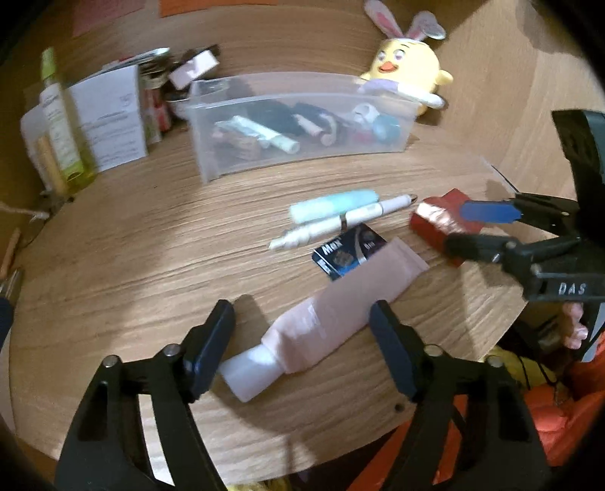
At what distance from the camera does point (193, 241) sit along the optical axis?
0.518 ft

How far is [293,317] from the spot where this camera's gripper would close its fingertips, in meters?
0.018

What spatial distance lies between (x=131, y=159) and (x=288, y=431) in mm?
344

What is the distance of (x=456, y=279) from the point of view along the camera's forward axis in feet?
0.481

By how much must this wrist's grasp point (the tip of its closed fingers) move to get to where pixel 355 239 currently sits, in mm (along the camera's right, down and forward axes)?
(37, -39, 28)

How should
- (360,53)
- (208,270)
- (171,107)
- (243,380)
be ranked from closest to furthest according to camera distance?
(243,380) → (208,270) → (171,107) → (360,53)

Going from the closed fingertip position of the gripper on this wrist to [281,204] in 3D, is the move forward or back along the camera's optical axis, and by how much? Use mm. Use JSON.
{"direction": "forward", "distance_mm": 57}

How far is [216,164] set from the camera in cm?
19.6

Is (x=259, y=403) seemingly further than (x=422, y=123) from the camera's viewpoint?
No

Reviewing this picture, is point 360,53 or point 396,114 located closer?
point 396,114

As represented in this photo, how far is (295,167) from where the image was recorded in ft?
0.744

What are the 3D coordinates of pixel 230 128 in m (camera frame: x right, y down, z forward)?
(-0.061, -0.099, 0.173)

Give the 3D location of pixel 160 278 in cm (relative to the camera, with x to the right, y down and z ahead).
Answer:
(-9.5, 2.3, 13.5)

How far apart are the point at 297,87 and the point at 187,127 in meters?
0.181

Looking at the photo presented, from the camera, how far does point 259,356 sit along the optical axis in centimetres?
10.0

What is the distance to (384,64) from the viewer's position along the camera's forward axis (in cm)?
31.8

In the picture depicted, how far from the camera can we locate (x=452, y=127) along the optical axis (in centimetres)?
36.3

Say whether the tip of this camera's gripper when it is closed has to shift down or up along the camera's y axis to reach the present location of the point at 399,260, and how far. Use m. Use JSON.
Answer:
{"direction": "up", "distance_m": 0.025}

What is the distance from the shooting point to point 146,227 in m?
0.164

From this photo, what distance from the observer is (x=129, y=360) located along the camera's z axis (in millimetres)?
96

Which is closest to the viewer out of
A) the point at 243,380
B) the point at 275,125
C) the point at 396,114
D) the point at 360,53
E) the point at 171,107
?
the point at 243,380

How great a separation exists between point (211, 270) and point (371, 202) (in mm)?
130

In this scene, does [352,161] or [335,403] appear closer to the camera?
[335,403]

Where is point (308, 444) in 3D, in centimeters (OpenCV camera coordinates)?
(0.3, 9.5, 8.0)

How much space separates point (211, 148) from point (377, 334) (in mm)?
189

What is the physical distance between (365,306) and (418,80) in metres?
0.405

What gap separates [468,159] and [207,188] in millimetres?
400
